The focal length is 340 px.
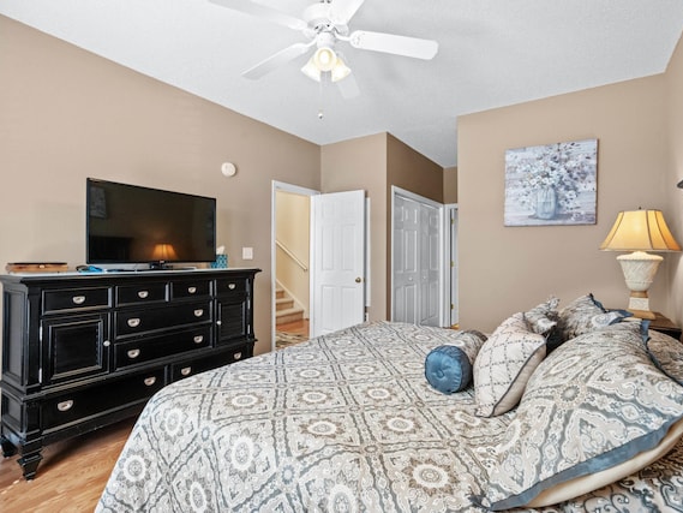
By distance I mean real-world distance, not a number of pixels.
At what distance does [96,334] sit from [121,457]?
115 cm

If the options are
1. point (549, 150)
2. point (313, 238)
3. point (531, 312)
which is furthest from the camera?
point (313, 238)

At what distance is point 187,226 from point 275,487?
245cm

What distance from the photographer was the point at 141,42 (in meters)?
2.52

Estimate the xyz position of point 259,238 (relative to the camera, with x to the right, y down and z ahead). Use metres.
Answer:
(-0.91, -0.20, 3.92)

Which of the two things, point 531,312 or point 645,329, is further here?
point 531,312

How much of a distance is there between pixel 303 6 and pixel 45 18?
1682 millimetres

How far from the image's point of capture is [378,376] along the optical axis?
60.7 inches

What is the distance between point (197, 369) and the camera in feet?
8.99

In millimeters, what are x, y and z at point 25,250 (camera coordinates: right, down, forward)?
(-2066, -38, 2352)

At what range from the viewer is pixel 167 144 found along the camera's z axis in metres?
3.11

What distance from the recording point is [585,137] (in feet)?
9.95

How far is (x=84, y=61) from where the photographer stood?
8.59 feet

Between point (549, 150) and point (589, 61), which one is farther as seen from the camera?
point (549, 150)

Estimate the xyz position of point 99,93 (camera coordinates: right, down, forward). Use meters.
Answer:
(-1.83, -1.24, 2.69)

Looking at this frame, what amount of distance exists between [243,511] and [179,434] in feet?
1.19

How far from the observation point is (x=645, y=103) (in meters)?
2.79

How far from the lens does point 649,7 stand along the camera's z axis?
1999mm

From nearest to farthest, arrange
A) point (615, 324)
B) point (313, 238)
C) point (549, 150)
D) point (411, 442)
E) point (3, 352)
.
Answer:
point (411, 442) → point (615, 324) → point (3, 352) → point (549, 150) → point (313, 238)

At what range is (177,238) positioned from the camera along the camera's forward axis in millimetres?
2873

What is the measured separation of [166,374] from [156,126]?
206cm

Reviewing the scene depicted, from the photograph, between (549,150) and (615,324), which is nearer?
(615,324)

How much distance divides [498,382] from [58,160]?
10.0ft
